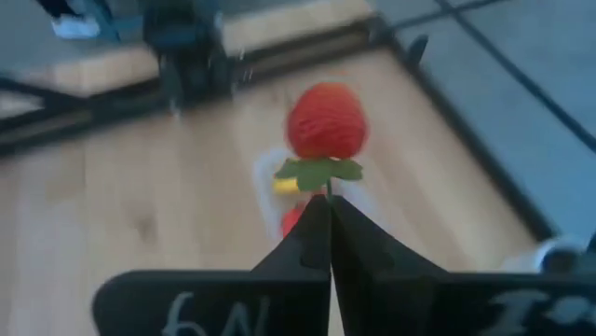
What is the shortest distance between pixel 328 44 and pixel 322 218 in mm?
549

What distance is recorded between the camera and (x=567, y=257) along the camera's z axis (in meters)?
0.321

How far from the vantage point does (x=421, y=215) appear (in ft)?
1.391

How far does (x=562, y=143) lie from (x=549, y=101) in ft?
0.972

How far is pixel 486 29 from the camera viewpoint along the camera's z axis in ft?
6.449

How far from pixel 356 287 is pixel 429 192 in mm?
413

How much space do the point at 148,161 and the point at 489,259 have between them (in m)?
0.505

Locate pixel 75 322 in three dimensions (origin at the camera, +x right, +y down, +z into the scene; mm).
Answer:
(-262, 184, 352)

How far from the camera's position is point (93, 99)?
518mm

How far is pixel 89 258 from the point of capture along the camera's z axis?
0.391 meters

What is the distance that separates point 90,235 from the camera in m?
0.406

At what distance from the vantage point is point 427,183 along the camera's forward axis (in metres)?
0.449

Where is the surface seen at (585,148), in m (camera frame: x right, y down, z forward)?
(1.461, -0.092, 1.512)

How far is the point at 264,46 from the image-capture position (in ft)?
1.884

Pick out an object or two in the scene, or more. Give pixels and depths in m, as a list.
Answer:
- tupperware (278, 190): 0.439 m
- red strawberry (325, 121): 0.123 m

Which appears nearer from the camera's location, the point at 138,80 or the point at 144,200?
the point at 144,200

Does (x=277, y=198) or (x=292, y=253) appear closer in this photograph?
(x=292, y=253)

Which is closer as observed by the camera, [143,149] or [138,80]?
[143,149]
